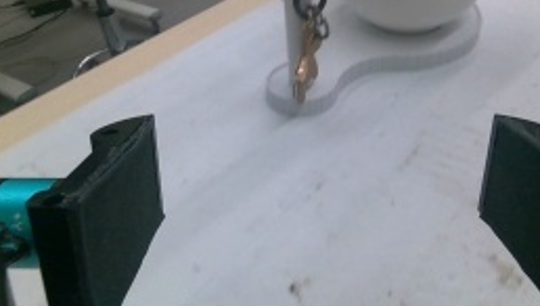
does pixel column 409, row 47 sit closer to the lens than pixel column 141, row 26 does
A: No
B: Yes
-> B
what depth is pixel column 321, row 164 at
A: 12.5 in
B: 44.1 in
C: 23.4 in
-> A
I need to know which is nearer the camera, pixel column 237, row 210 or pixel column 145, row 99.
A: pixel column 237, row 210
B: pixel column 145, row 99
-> A
